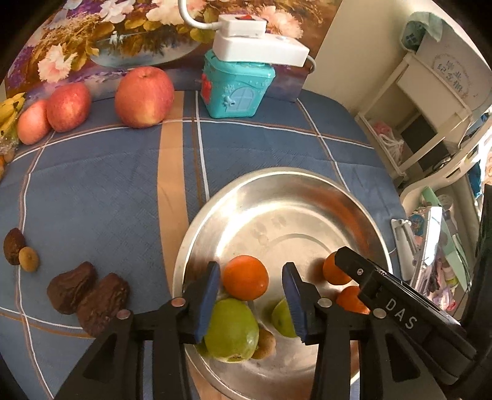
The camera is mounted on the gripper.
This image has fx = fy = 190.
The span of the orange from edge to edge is 35 mm.
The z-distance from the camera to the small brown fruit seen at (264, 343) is 121 mm.
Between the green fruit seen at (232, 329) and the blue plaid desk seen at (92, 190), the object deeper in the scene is the blue plaid desk.
